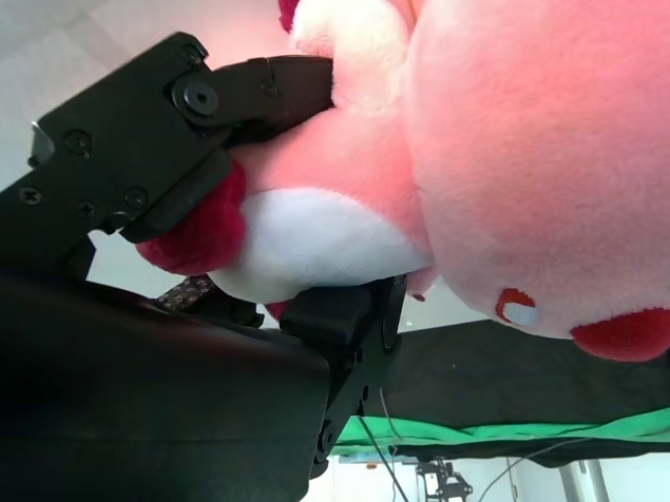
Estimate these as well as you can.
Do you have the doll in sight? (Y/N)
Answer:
Y
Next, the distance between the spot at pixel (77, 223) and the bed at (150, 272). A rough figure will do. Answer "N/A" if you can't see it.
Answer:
N/A
